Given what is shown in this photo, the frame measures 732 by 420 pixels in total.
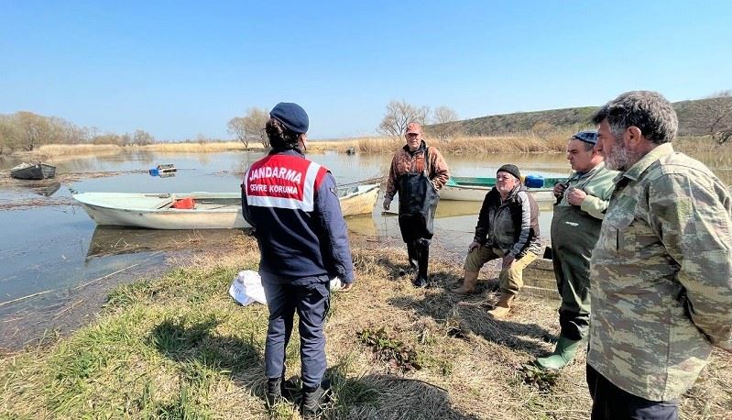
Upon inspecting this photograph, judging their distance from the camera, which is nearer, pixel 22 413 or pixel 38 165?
pixel 22 413

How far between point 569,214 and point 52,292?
7405mm

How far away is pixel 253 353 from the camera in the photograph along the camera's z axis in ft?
9.71

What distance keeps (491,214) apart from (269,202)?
9.14 ft

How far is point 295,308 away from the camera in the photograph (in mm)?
2604

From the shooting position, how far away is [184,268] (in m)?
5.54

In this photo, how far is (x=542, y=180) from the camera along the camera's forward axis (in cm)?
1258

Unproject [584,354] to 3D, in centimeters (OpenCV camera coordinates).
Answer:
(192, 127, 301)

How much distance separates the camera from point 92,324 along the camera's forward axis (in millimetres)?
3557

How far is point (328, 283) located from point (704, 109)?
42214mm

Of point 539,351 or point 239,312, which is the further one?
point 239,312

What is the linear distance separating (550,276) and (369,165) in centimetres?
2362

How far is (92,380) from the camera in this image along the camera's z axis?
8.36 feet

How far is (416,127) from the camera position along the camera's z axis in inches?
169

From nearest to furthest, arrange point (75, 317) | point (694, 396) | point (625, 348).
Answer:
point (625, 348) < point (694, 396) < point (75, 317)

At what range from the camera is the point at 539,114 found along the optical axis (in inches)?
3083

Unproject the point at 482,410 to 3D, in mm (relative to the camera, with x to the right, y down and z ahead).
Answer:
(816, 1404, 2402)

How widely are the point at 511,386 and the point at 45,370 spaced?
3.61m

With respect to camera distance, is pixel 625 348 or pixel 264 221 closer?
pixel 625 348

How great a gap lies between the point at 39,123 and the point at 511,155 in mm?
57413

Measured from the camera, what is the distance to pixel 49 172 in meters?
20.8

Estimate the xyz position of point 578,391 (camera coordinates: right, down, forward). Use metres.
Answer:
(1.59, 1.35, 2.56)

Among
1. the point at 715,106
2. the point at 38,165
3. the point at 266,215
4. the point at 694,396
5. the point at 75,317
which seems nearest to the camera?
the point at 266,215
